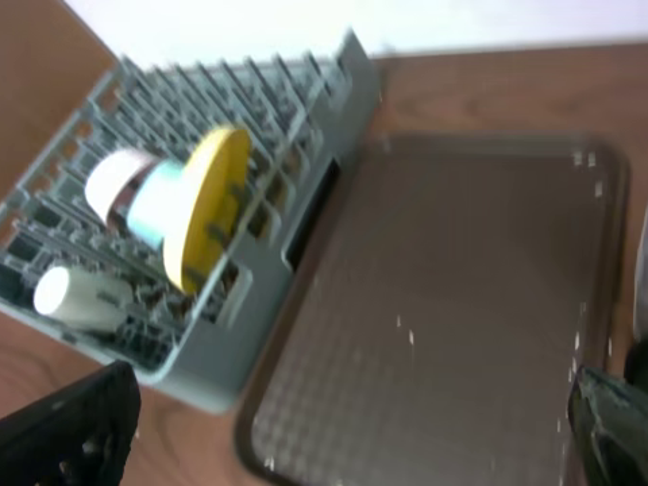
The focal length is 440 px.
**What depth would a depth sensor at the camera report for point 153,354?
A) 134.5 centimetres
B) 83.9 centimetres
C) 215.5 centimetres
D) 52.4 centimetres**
D)

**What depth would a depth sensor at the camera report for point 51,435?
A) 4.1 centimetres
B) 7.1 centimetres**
B)

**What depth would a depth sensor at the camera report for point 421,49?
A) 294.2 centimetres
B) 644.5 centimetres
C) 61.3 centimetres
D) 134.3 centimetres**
C)

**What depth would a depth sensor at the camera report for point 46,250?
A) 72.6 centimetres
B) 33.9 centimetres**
A)

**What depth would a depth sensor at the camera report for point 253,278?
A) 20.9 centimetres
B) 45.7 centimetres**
B)

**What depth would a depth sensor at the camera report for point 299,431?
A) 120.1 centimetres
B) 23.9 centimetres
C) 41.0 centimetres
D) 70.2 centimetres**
C)

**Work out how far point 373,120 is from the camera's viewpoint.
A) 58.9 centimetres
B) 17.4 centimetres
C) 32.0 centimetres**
A)

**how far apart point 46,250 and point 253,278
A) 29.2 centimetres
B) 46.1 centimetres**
B)

